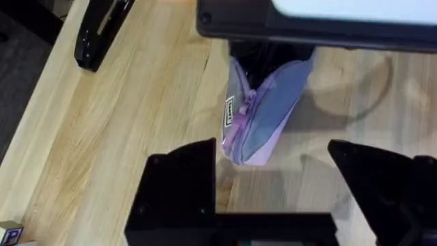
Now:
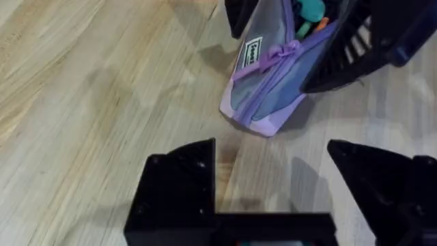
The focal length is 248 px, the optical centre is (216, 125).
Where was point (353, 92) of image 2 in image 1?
[333, 115]
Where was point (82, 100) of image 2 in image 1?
[123, 155]
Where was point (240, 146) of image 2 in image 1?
[235, 176]
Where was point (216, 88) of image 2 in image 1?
[214, 130]
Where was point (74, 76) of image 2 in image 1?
[115, 137]
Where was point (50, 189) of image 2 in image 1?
[113, 219]
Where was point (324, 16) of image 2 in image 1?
hidden
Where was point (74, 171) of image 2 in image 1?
[125, 206]
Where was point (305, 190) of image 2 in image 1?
[289, 208]
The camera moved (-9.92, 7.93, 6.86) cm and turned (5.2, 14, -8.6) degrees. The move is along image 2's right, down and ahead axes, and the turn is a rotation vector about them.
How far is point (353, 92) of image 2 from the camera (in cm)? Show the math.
Same point in image 1: (333, 115)
Lens distortion: small
Corrected for the turn = (333, 115) rotated by (-5.2, -14, 8.6) degrees = (264, 149)
Parallax in x = 264 - 353 = -89 px
Pixels from centre = 264 - 216 = 48 px
Depth = (focal length × move right - pixels from centre × move ahead) / parallax = (248 × (-9.92) - 48 × 6.86) / (-89) = (-2460.16 - 329.28) / (-89) = -2789.44 / (-89) = 31.3 cm
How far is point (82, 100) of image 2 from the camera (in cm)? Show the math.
Same point in image 1: (123, 155)
Lens distortion: small
Corrected for the turn = (123, 155) rotated by (-5.2, -14, 8.6) degrees = (37, 162)
Parallax in y = 162 - 100 = 62 px
Pixels from centre = 162 - 125 = 37 px
Depth = (focal length × move down - pixels from centre × move ahead) / parallax = (248 × 7.93 - 37 × 6.86) / 62 = (1966.64 - 253.82) / 62 = 1712.82 / 62 = 27.6 cm
